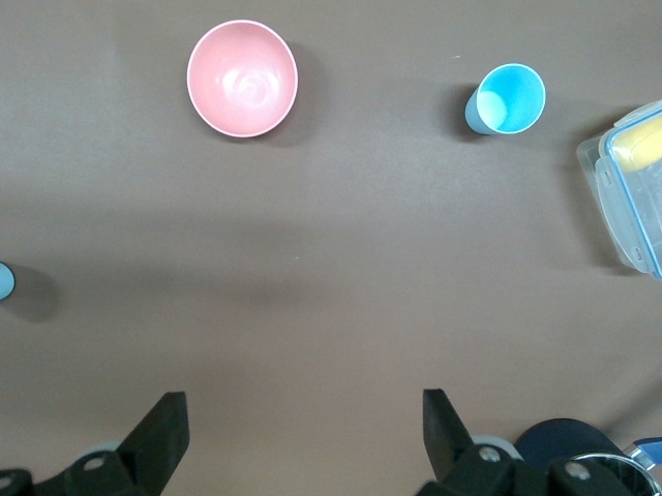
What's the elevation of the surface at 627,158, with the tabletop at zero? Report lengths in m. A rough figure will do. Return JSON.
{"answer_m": 0.05}
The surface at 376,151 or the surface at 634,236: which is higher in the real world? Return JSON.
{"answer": "surface at 634,236"}
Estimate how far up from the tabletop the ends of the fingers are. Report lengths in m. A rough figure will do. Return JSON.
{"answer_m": 0.40}
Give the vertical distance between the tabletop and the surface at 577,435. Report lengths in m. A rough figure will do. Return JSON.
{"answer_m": 0.04}
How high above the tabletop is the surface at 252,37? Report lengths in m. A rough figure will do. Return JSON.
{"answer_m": 0.04}
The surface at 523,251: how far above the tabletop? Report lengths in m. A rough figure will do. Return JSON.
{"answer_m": 0.00}
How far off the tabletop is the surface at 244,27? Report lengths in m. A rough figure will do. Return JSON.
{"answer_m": 0.04}
